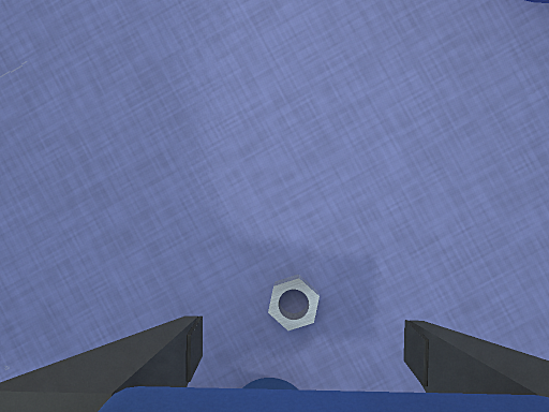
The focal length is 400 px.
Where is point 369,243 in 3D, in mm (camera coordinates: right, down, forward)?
(55, 21, 228)

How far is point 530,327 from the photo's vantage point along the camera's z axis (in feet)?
0.74

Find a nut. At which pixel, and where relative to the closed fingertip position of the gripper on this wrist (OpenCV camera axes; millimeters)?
[298, 317], offset (3, 11, 69)

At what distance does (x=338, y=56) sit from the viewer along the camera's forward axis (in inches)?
8.99

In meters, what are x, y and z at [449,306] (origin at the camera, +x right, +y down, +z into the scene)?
(0.100, 0.057, 0.226)

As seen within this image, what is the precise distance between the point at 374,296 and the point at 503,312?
2.87 inches

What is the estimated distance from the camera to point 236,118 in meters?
0.23

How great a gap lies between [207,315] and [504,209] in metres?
0.18

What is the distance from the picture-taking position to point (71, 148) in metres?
0.24

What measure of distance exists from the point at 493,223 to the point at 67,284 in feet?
0.83

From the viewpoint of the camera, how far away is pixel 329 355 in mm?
229

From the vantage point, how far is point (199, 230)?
23.2 centimetres

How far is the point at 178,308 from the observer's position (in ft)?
0.77

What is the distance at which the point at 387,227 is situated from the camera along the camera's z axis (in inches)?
8.96

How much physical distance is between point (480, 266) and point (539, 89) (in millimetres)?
105
